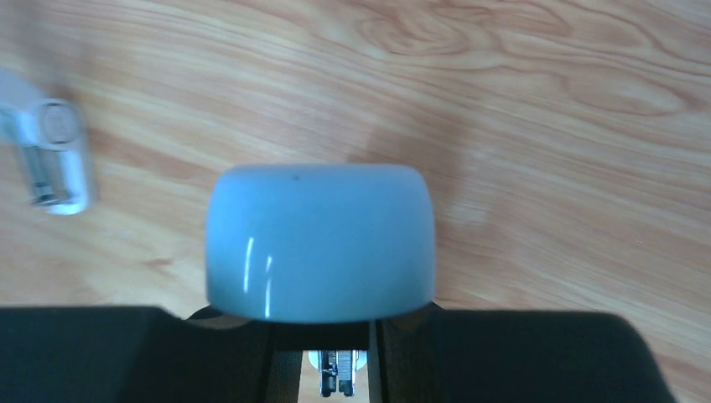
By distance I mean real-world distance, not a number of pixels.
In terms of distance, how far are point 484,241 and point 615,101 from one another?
7.7 centimetres

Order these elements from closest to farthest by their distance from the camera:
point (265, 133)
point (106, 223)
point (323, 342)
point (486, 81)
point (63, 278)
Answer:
point (323, 342), point (486, 81), point (265, 133), point (106, 223), point (63, 278)

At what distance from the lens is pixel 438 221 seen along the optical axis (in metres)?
0.170

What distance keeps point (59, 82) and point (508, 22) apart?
227 millimetres

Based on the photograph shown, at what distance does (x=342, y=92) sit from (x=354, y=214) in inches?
3.92

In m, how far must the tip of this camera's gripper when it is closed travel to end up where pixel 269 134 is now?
0.067

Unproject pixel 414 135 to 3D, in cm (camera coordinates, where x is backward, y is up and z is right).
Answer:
(-16.1, 2.8, 2.8)

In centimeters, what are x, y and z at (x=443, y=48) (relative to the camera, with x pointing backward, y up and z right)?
(-14.8, 6.2, 3.8)

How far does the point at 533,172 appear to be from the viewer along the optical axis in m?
0.154

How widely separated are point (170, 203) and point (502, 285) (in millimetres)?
180

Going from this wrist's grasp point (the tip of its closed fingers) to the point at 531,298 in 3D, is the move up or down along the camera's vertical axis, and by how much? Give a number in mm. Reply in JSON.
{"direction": "down", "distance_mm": 27}

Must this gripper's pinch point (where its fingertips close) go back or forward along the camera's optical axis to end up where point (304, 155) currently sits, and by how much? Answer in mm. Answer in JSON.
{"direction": "forward", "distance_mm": 26}

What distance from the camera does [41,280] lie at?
0.242 metres

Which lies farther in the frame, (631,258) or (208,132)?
(208,132)

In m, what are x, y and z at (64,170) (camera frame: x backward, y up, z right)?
(-0.195, 0.016, -0.157)

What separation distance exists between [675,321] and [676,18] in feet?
0.411

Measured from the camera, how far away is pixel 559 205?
0.156 meters

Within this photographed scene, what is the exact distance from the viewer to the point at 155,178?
0.198m

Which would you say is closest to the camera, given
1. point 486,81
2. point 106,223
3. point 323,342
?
point 323,342

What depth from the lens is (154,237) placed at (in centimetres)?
21.0

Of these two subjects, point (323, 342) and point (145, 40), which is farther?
point (145, 40)

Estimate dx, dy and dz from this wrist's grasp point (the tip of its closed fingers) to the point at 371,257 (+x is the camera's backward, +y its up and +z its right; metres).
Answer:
(0.071, 0.007, 0.010)

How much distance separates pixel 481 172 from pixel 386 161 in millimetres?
43

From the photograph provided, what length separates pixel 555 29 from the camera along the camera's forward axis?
13.8 centimetres

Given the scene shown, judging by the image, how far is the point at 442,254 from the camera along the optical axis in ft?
0.571

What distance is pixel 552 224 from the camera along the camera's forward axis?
0.159 metres

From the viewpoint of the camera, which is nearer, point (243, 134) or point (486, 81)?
point (486, 81)
